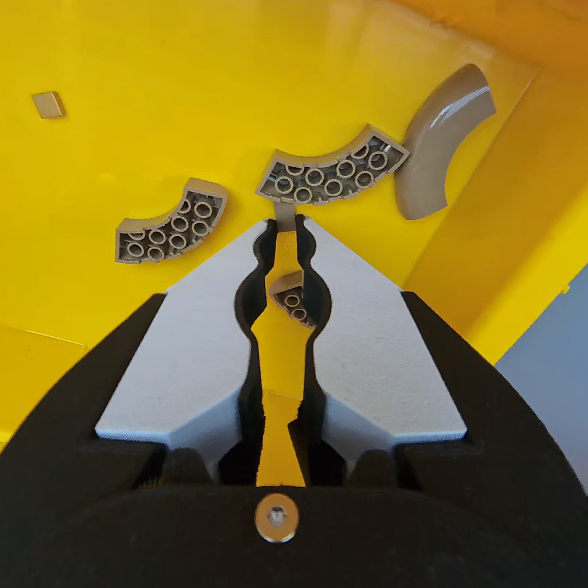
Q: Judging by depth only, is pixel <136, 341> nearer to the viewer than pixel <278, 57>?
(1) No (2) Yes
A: (2) Yes
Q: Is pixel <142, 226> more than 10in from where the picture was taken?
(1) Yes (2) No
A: (2) No
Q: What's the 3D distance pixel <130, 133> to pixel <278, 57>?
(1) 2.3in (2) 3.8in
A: (1) 2.3in
